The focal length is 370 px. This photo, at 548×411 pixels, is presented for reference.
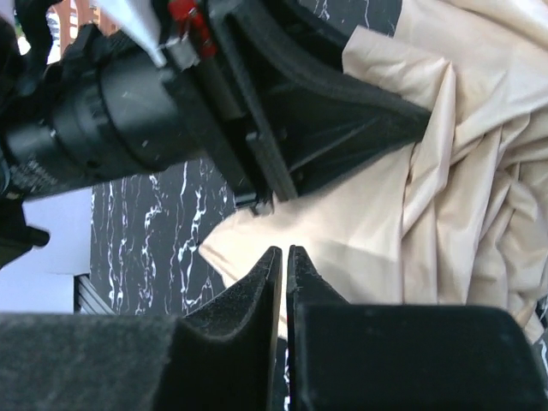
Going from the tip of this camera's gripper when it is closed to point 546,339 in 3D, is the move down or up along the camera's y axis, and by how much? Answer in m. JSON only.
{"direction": "down", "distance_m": 0.061}

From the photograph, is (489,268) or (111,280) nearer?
(489,268)

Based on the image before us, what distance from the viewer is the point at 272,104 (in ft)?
0.475

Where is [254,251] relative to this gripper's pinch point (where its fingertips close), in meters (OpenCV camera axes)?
(-0.013, 0.004, 0.036)

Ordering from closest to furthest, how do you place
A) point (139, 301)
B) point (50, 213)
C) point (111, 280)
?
point (139, 301) < point (111, 280) < point (50, 213)

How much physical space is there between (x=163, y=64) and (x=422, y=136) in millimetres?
118

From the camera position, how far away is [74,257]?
82.4cm

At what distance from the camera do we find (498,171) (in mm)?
155

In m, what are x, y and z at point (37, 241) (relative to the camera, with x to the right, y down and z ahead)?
(-0.114, 0.018, 0.187)

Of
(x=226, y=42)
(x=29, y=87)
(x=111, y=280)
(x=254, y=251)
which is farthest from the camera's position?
(x=111, y=280)

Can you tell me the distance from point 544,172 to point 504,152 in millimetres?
25

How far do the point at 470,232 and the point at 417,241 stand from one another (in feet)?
0.069

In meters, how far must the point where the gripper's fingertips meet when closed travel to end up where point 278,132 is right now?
0.049

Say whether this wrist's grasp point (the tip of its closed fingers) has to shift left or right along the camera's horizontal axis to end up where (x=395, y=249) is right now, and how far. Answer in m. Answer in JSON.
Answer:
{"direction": "right", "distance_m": 0.045}

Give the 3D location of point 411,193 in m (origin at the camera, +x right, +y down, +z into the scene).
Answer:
(0.059, -0.005, 0.154)

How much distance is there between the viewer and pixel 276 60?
0.393ft

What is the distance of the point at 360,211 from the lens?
16.5 centimetres

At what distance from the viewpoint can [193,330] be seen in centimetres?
4.1

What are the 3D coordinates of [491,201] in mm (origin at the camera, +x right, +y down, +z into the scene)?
(92, -2, 149)

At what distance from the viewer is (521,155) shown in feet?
0.514

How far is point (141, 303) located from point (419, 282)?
56.1 centimetres

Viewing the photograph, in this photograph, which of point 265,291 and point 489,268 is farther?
point 489,268

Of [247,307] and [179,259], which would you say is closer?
[247,307]

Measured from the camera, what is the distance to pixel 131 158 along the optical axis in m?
0.158

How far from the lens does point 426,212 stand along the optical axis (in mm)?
151

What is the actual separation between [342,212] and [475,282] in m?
0.065

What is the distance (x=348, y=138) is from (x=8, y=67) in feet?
0.419
